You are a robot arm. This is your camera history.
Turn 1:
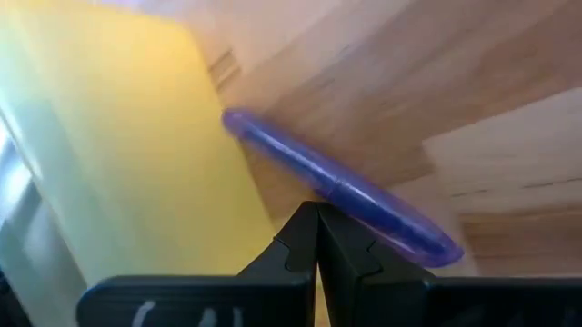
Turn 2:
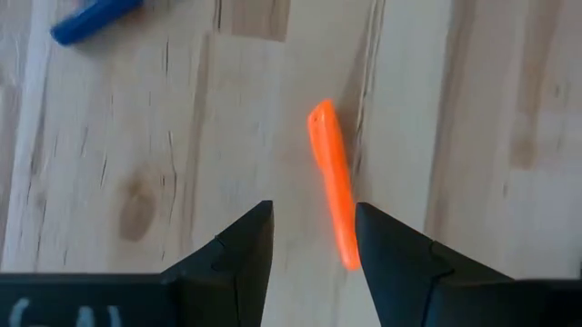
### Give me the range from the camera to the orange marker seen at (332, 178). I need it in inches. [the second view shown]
5.4 inches.

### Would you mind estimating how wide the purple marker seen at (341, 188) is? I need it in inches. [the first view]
0.5 inches

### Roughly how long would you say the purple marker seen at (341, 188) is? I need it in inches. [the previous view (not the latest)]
Maybe 3.4 inches.

